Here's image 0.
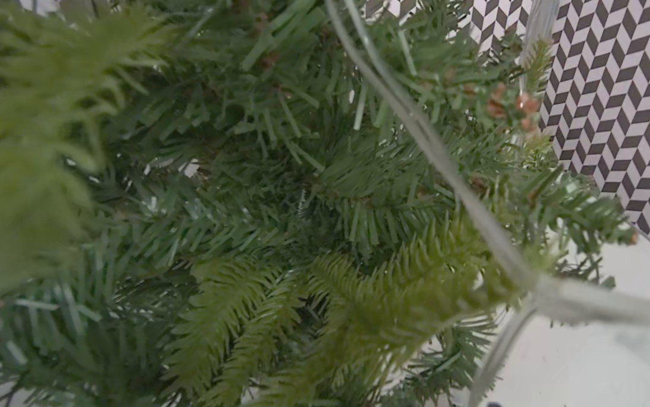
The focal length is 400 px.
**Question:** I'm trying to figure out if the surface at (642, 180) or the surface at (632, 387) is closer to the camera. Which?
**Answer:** surface at (632, 387)

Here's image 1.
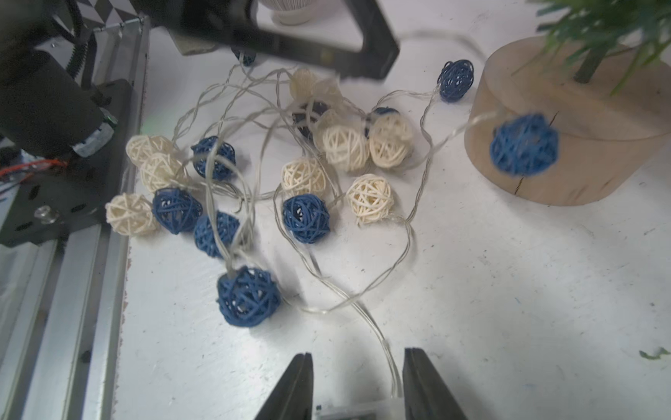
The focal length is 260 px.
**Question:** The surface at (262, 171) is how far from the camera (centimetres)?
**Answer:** 20.4

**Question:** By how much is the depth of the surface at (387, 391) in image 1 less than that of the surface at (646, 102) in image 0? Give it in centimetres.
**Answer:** 32.9

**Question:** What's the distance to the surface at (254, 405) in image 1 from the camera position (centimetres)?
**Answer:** 12.0

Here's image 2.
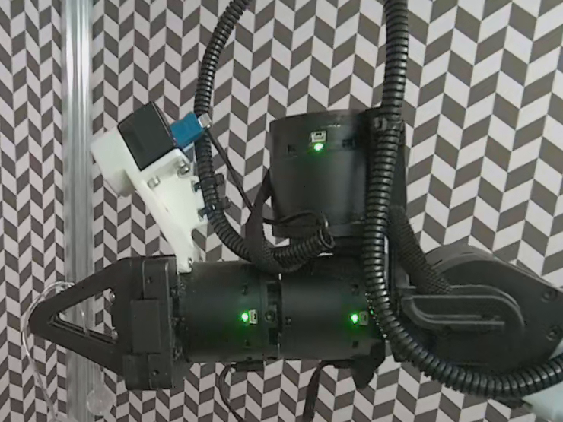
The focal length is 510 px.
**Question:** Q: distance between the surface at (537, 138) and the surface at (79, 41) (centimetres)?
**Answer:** 56.1

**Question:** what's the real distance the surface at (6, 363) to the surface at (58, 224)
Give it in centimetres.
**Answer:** 20.7

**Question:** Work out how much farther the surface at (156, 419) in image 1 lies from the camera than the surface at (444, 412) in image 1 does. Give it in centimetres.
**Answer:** 5.7

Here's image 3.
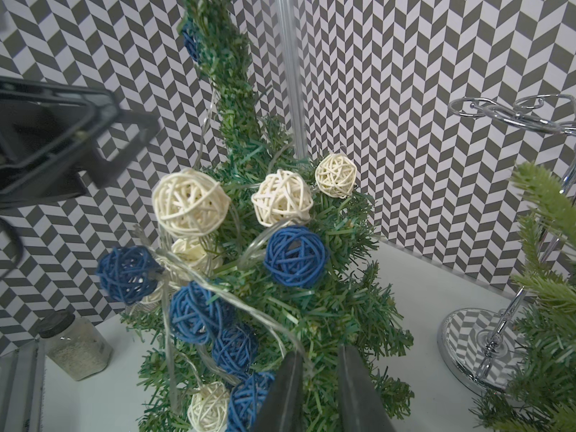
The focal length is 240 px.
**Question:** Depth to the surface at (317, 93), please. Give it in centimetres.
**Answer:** 68.6

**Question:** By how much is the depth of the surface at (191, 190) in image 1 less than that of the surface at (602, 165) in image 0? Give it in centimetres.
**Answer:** 34.3

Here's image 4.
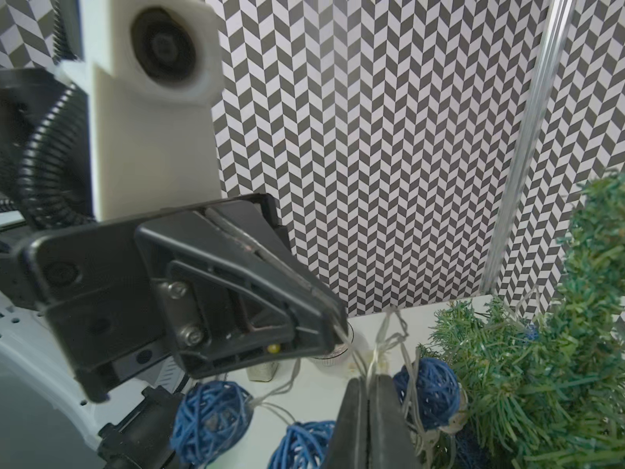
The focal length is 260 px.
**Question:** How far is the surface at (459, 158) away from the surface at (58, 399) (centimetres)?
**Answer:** 78.6

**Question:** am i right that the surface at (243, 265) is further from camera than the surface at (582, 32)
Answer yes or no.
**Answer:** no

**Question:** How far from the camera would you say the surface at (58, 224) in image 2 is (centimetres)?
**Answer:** 71.9

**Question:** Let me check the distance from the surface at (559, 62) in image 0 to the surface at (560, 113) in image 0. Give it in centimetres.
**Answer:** 7.7

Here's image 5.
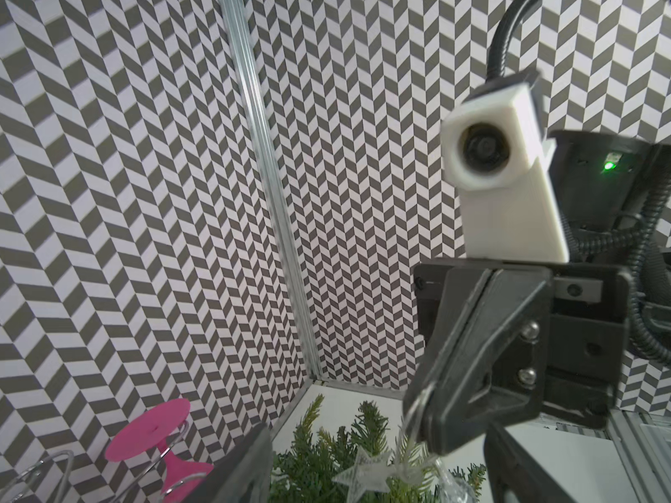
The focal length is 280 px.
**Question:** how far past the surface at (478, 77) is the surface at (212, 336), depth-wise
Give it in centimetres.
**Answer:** 9.4

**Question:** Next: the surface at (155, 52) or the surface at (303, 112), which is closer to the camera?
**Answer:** surface at (155, 52)

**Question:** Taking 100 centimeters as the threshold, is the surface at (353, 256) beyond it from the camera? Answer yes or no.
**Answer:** no

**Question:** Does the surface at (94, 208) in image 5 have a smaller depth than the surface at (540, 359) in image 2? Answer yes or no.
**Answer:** no

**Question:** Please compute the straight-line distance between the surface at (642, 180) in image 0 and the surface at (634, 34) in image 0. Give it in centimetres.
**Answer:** 18.9

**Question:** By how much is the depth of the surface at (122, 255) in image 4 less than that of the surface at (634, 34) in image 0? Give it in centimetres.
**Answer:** 33.8

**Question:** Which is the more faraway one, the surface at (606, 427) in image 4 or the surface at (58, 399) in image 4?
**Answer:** surface at (58, 399) in image 4

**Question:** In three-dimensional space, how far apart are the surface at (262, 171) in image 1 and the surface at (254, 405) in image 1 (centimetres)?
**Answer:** 14.4

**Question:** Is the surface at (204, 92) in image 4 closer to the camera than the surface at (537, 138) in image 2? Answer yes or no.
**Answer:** yes

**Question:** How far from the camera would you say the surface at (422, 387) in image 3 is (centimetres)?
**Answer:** 35.4

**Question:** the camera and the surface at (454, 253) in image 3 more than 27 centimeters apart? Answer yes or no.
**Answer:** yes

